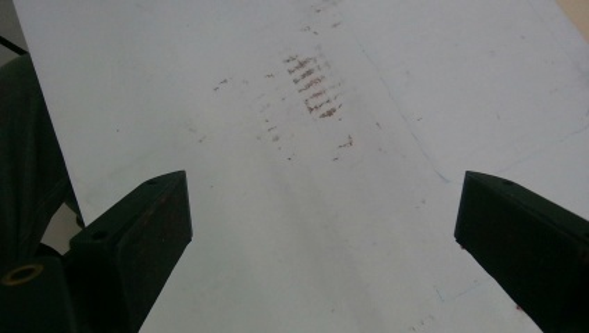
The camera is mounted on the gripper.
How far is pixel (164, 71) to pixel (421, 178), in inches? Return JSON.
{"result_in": 10.3}
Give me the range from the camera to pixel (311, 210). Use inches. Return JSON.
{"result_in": 10.4}
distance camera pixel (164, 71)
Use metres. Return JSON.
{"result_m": 0.293}
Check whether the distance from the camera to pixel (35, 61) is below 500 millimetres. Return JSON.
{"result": true}
